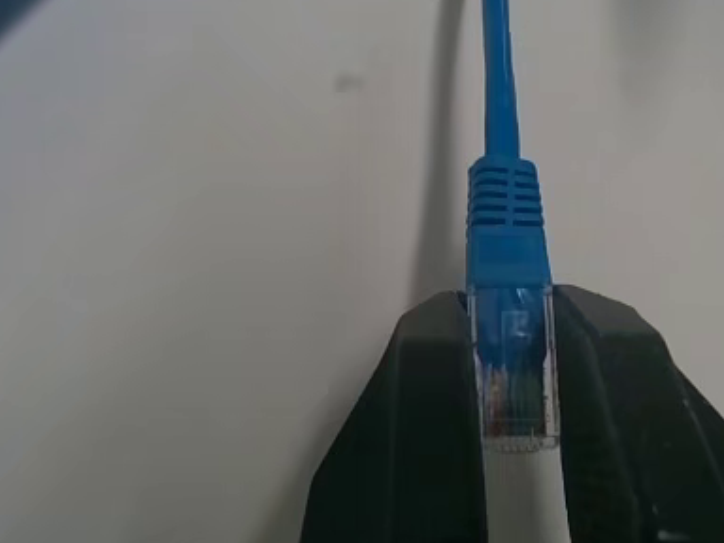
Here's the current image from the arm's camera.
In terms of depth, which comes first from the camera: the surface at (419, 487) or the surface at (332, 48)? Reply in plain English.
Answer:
I'd say the surface at (419, 487).
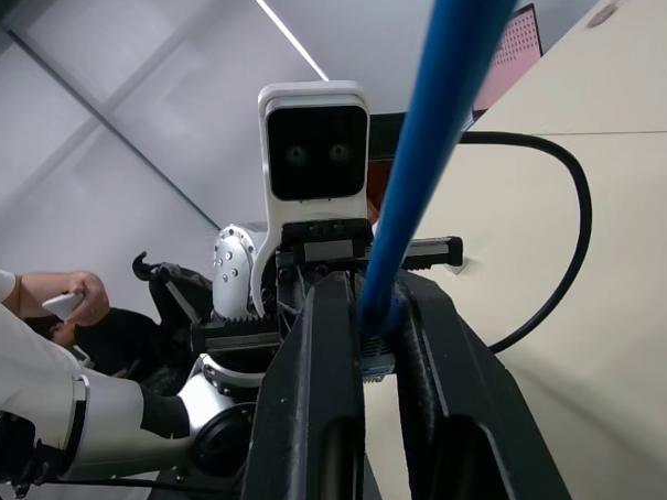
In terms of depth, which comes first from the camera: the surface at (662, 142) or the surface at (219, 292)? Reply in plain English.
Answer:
I'd say the surface at (219, 292).
